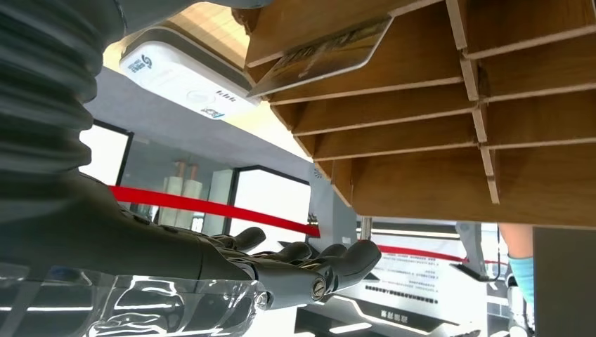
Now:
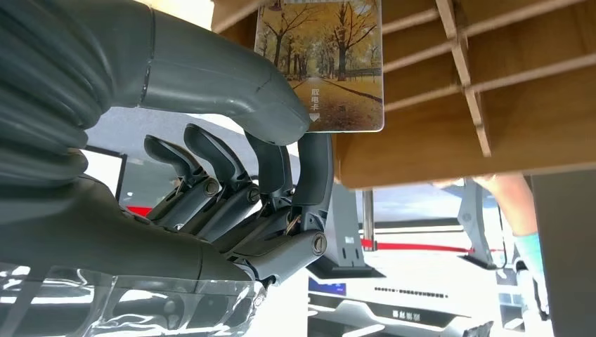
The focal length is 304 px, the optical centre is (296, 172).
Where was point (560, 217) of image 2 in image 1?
[557, 261]
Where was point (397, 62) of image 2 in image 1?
[417, 116]
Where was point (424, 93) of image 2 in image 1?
[441, 144]
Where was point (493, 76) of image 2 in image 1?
[509, 140]
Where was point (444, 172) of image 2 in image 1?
[451, 213]
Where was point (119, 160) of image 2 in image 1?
[126, 138]
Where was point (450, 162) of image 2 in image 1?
[458, 205]
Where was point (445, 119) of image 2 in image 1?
[457, 161]
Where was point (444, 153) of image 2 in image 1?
[453, 195]
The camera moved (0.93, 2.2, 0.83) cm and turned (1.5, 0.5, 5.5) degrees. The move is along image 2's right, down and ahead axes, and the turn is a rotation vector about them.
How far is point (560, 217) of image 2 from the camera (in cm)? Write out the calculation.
In image 1: (557, 261)
Lens distortion: small
Without the rotation = (557, 261) rotated by (-1.5, -0.5, -5.5) degrees = (562, 244)
Disparity in y = 244 - 217 = 27 px
Pixels from centre = 244 - 172 = 72 px
Depth = (focal length * move down - pixels from centre * move ahead) / disparity = (304 * 2.2 - 72 * 0.83) / 27 = (668.8 - 59.76) / 27 = 609.04 / 27 = 22.6 cm
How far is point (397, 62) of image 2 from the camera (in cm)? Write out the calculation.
In image 1: (417, 116)
Lens distortion: small
Without the rotation = (417, 116) rotated by (-1.5, -0.5, -5.5) degrees = (408, 113)
Disparity in y = 113 - 62 = 51 px
Pixels from centre = 113 - 172 = -59 px
Depth = (focal length * move down - pixels from centre * move ahead) / disparity = (304 * 2.2 - (-59) * 0.83) / 51 = (668.8 - (-48.97)) / 51 = 717.77 / 51 = 14.1 cm
